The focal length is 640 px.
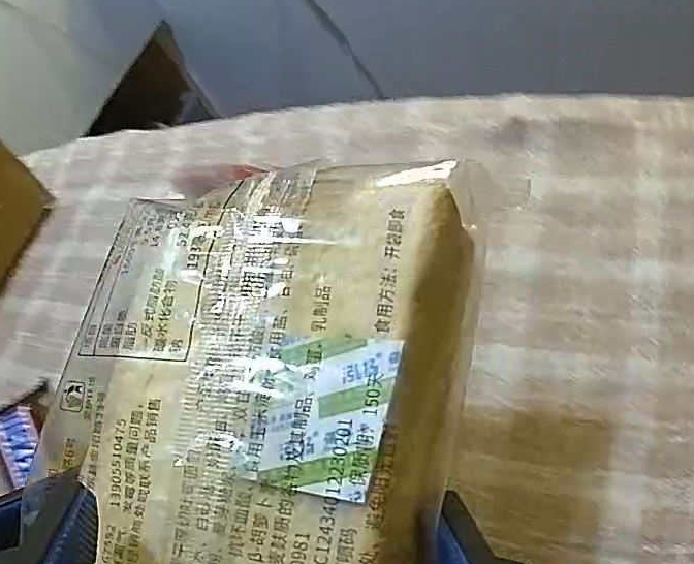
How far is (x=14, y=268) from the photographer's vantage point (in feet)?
1.12

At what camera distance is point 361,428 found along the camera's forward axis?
10.6cm

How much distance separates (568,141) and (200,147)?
7.64 inches

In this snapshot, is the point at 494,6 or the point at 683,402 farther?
the point at 494,6

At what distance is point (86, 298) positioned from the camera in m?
0.30

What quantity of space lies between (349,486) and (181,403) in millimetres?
42

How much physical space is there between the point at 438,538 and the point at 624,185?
17.6 cm

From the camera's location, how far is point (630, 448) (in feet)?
0.58

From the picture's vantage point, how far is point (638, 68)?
0.64 meters

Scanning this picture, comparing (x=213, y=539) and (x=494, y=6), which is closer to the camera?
(x=213, y=539)

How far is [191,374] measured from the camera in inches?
4.98

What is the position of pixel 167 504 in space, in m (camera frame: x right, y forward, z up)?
(-0.034, 0.115, -0.043)

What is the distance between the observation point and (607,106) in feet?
0.83

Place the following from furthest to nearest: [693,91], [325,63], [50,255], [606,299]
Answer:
1. [325,63]
2. [693,91]
3. [50,255]
4. [606,299]

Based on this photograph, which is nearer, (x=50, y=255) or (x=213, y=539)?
(x=213, y=539)

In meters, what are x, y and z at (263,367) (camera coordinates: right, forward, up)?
(-0.016, 0.120, -0.016)

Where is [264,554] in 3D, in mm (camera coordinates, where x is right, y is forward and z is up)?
(-13, 102, -47)

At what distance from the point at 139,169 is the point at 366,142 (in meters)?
0.14

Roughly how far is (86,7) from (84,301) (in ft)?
1.74

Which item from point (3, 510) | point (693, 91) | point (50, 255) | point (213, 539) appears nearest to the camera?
point (213, 539)

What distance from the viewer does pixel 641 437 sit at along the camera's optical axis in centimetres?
17.7

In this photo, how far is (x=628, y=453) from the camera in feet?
0.58

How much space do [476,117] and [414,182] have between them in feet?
0.54
